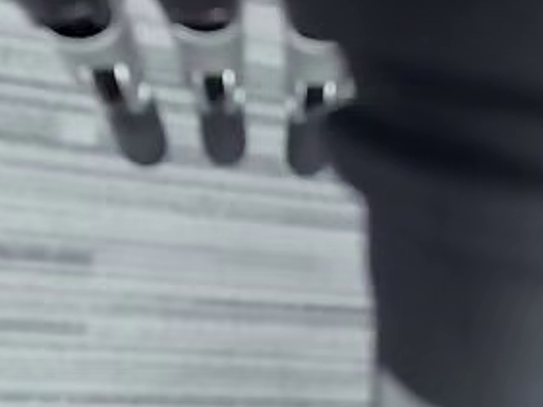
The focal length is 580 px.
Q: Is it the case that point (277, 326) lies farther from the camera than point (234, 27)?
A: yes
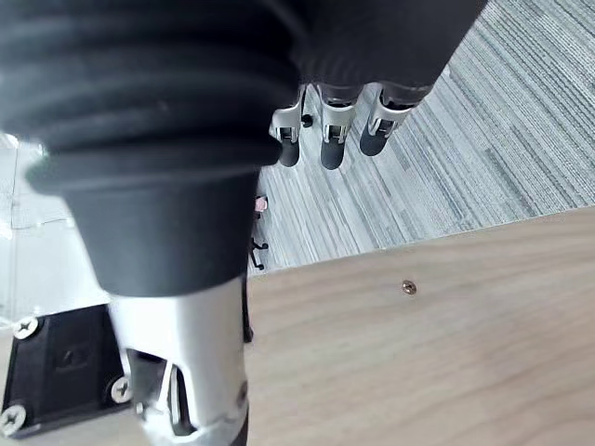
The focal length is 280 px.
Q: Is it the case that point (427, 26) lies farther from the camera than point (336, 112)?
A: no
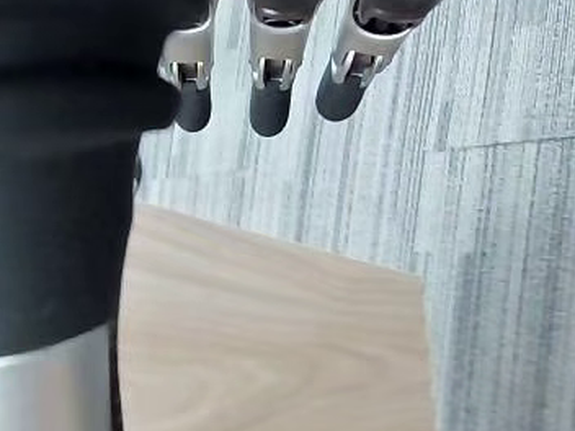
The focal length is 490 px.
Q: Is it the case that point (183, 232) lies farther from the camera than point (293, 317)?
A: no
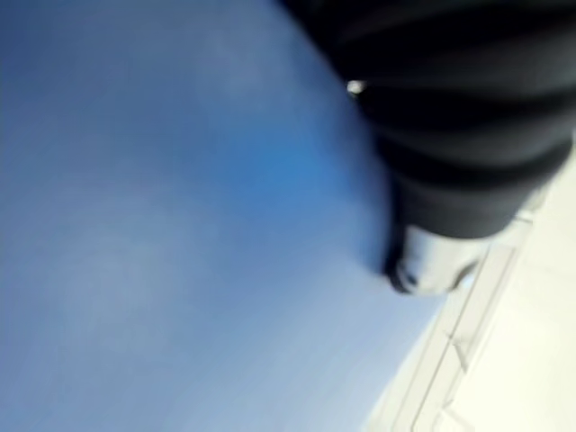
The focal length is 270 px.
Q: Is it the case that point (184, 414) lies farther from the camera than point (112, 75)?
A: yes
